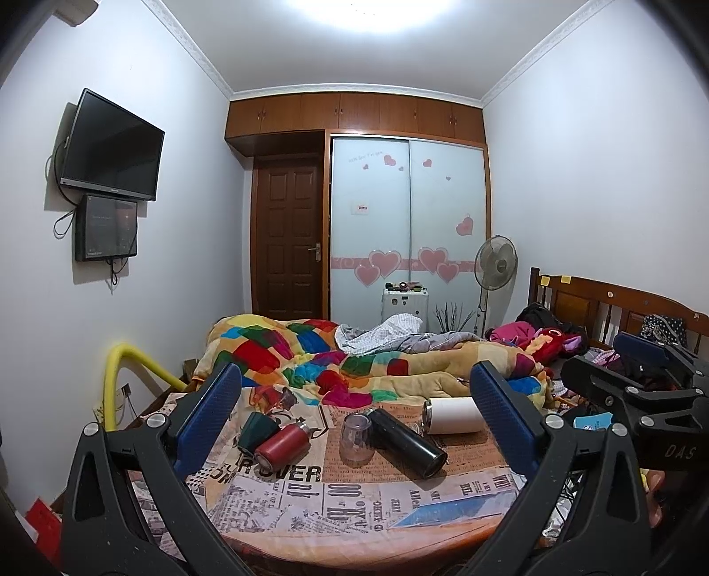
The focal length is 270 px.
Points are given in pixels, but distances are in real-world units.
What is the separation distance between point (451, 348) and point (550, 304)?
0.995 metres

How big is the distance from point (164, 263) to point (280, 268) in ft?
5.254

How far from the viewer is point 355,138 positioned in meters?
2.258

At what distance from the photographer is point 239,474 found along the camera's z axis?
398 mm

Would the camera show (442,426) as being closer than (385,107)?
Yes

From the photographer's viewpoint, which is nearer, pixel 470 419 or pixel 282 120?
pixel 470 419

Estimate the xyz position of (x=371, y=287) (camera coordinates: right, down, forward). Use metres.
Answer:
(0.137, 0.020, 2.441)

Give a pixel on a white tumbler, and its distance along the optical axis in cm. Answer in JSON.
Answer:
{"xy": [454, 415], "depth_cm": 50.0}

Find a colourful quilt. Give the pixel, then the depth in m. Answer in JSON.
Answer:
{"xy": [354, 359], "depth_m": 1.085}

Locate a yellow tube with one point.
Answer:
[110,383]

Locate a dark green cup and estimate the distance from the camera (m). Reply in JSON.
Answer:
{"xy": [255, 432], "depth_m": 0.463}

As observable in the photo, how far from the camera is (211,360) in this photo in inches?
36.58

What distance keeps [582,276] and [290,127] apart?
2592 mm

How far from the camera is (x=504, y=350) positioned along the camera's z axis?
89.0cm

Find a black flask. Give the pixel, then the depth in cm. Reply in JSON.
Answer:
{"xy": [407, 443], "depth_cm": 44.4}

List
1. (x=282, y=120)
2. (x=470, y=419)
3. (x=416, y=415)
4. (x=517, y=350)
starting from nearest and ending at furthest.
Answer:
1. (x=470, y=419)
2. (x=416, y=415)
3. (x=517, y=350)
4. (x=282, y=120)

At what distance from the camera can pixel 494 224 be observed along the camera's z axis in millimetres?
2303

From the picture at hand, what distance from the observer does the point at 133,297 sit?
115.1cm

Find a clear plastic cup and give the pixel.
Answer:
[354,437]

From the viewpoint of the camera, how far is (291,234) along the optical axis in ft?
9.739

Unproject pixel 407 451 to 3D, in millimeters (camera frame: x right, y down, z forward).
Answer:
(95, 306, 431)

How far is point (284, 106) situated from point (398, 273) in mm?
1951

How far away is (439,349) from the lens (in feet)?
3.349
